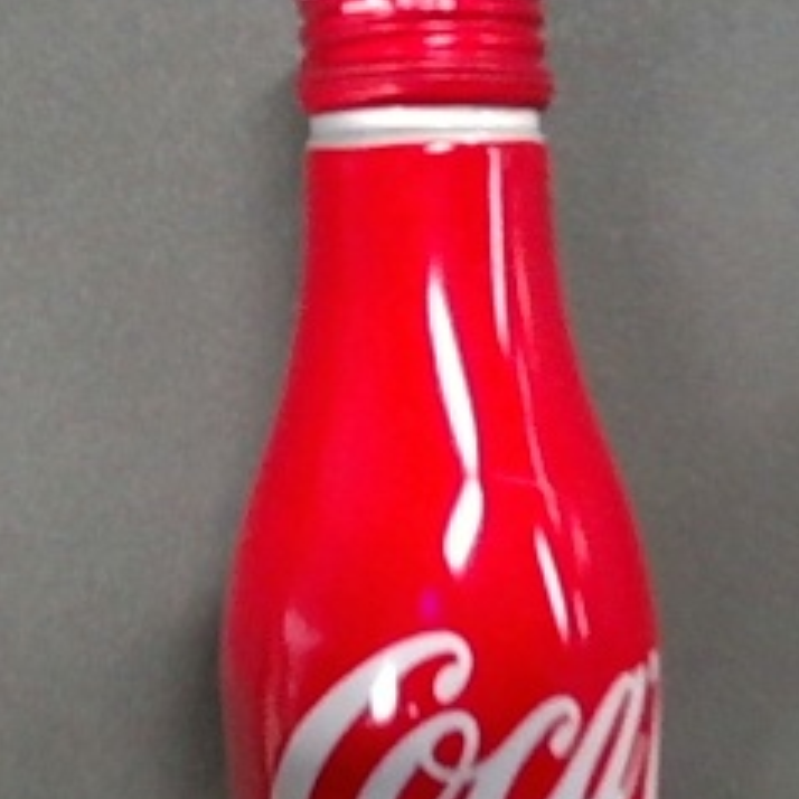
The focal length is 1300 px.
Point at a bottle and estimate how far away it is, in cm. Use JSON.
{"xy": [444, 666], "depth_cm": 12.6}
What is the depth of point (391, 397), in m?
0.131
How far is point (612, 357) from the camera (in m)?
0.175
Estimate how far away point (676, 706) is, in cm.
18.4
